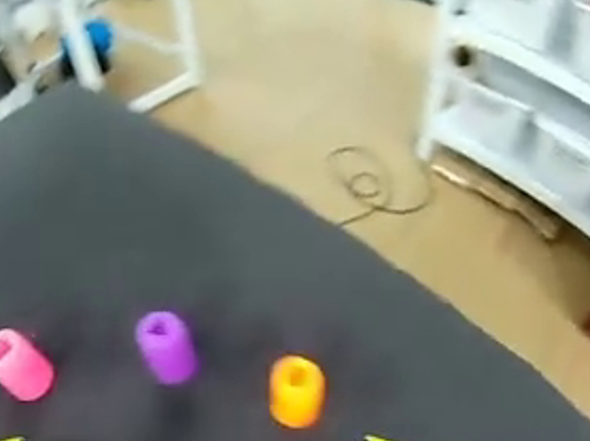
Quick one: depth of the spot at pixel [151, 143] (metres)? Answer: approx. 0.520 metres
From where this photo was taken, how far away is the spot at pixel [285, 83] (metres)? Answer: approx. 2.066 metres
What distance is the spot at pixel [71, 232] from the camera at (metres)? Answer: approx. 0.418 metres
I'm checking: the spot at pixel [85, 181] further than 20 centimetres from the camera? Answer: yes
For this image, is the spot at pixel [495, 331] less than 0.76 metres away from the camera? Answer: no
